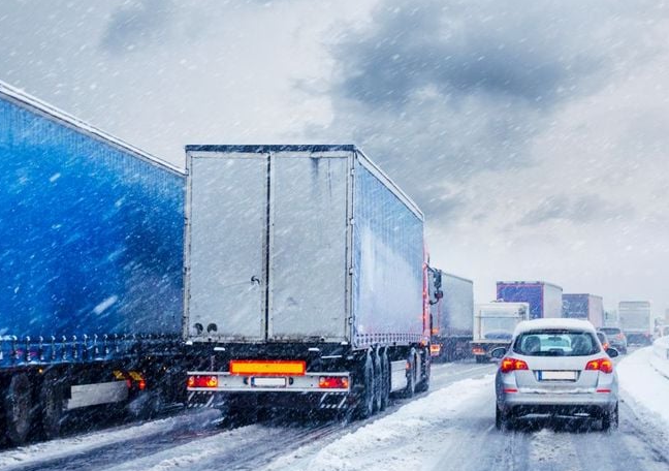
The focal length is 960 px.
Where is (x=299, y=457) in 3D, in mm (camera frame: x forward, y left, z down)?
(10383, 374, 2402)

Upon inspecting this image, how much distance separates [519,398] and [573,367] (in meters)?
0.83

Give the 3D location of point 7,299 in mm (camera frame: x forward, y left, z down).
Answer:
(11826, 3934, 772)

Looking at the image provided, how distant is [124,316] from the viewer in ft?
50.5

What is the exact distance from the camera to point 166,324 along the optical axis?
17436 millimetres

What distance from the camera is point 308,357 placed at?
1433 cm

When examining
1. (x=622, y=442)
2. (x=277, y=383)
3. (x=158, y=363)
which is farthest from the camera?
(x=158, y=363)

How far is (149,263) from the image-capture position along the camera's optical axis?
54.4 ft

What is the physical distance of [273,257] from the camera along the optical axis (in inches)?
562

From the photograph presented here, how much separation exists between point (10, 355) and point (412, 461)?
17.1ft

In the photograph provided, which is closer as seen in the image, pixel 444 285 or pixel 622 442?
pixel 622 442

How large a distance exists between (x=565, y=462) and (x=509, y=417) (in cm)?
332

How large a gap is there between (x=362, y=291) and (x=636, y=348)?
6259 centimetres

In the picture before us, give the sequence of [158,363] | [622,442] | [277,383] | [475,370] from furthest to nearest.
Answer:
[475,370]
[158,363]
[277,383]
[622,442]

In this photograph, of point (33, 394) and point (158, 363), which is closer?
point (33, 394)

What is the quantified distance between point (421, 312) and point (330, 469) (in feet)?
43.9

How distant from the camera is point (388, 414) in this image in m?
15.9

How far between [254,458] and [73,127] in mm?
5917

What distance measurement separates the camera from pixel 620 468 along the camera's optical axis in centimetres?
928

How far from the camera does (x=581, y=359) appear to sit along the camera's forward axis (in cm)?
1263

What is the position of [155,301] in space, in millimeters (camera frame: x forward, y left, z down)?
(16862, 3101, 1144)

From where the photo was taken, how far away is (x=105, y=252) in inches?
580
